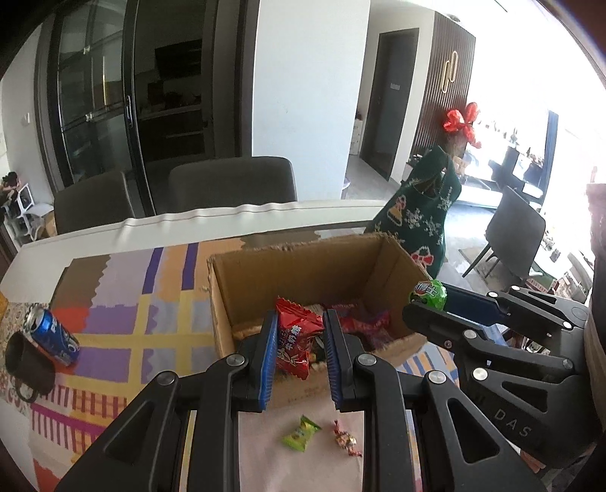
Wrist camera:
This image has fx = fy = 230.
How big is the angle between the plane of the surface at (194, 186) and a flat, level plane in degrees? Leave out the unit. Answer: 63
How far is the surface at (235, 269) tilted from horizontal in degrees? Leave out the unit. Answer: 90
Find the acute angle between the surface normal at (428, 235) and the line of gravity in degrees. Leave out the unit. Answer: 70
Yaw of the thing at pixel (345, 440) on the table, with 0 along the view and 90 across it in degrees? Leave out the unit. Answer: 40
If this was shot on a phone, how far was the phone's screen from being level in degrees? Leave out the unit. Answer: 50
